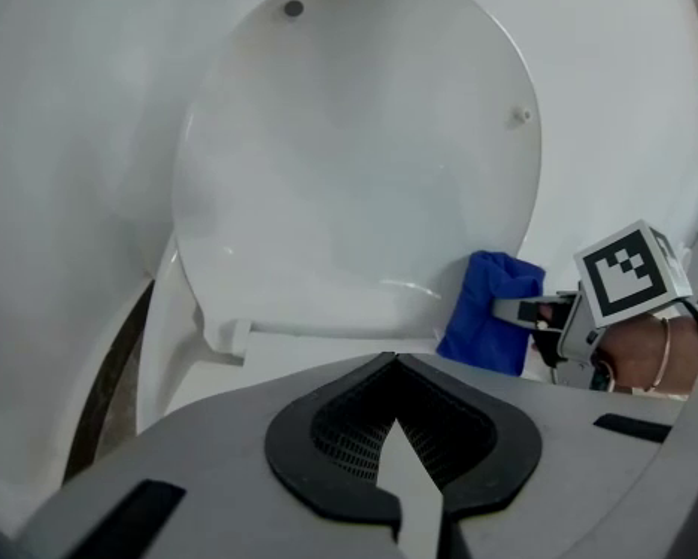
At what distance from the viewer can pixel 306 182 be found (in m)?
0.208

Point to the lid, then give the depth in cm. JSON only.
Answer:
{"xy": [357, 149], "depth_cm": 19.5}

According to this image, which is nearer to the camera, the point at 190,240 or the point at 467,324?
the point at 190,240

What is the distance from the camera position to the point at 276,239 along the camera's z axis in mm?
227

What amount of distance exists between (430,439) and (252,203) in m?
0.223

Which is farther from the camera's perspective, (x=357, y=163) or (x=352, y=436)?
(x=357, y=163)

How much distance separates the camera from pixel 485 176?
210 millimetres

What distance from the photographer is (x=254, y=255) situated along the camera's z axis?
0.226 m

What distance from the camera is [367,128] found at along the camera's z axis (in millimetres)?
182

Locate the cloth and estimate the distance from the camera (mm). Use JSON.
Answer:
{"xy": [485, 316], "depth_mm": 238}

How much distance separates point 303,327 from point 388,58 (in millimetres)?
294

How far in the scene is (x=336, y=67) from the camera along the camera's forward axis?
0.143m

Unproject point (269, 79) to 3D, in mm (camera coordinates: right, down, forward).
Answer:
(-73, -158, 140)

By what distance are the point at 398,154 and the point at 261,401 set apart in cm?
22.5

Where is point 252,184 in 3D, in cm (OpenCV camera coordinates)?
(-9.3, -8.6, 19.6)

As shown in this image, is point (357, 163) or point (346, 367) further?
point (357, 163)

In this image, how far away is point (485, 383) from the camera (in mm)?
75

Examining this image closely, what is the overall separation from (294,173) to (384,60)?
136 mm

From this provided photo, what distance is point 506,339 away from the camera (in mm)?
219
